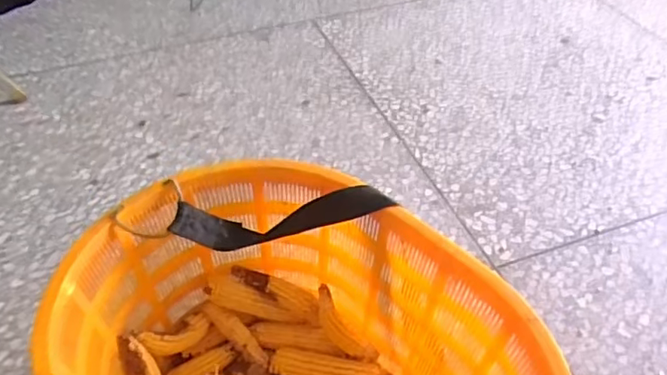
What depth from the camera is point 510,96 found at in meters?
1.577

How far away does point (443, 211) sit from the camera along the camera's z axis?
49.03 inches

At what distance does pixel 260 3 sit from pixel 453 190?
1113 mm

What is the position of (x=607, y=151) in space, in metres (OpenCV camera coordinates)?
(0.668, -0.087, 1.402)

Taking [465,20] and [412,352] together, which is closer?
[412,352]

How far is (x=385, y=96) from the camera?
1.560 metres

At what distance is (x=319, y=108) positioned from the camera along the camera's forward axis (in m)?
1.520

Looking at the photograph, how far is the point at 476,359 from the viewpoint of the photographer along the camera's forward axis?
76.6 cm

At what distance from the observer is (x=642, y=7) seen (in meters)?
2.031

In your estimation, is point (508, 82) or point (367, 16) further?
point (367, 16)

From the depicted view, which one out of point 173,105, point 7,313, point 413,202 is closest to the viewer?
point 7,313

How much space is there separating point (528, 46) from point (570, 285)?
951mm

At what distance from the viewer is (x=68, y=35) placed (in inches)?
72.39

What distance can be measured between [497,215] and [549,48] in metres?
0.803

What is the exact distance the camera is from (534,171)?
1342mm

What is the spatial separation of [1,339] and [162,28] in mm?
1152

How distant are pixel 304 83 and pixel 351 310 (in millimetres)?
846

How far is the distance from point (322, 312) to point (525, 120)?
850 millimetres

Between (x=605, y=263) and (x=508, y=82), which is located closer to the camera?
(x=605, y=263)

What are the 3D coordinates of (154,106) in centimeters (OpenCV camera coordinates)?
(-47.3, -21.4, 152.1)

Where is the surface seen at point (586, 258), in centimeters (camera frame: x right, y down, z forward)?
(51.0, 14.4, 116.0)

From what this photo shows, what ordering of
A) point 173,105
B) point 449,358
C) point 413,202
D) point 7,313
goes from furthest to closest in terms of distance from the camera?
point 173,105
point 413,202
point 7,313
point 449,358

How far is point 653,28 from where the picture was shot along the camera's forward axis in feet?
6.367
